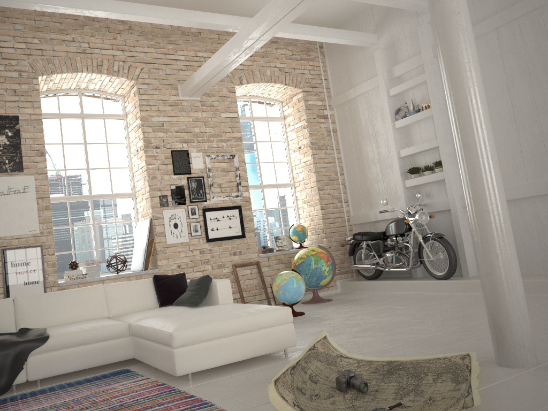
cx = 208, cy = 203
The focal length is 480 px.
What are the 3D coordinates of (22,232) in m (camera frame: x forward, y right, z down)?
(6.25, -2.44, 0.39)

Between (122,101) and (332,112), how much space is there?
3916mm

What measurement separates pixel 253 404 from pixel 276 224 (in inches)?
239

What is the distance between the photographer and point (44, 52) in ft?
22.2

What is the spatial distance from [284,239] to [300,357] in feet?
18.9

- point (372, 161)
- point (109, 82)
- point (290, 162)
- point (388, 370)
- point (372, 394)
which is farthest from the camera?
point (290, 162)

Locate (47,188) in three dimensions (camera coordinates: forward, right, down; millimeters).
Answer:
(6501, -2192, -196)

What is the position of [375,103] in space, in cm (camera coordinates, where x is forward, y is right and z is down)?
(817, 286, -170)

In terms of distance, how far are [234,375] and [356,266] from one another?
16.1 feet

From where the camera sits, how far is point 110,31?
7.26m

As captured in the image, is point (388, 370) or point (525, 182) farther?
point (525, 182)

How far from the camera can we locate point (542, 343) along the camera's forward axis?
3.50 metres

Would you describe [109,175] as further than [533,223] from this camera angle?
Yes

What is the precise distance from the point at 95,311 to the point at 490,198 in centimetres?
389

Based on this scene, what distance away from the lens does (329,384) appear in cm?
313

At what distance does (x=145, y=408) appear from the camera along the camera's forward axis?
3181 mm

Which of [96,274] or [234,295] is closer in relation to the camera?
[96,274]

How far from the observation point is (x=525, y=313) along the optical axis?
3.05m

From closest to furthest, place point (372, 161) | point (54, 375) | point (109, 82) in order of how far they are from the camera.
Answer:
1. point (54, 375)
2. point (109, 82)
3. point (372, 161)

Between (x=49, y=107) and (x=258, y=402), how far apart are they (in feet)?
19.2

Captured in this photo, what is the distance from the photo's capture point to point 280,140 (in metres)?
9.25

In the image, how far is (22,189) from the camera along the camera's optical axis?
633 centimetres

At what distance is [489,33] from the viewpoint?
6.36m
